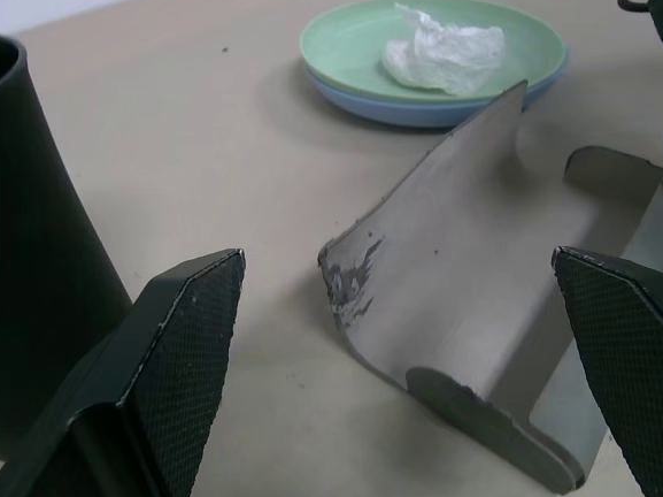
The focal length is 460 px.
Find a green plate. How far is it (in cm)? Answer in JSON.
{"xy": [342, 44], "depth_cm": 36.5}
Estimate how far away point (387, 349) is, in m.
0.164
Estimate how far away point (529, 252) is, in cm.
19.5
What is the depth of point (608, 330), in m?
0.080
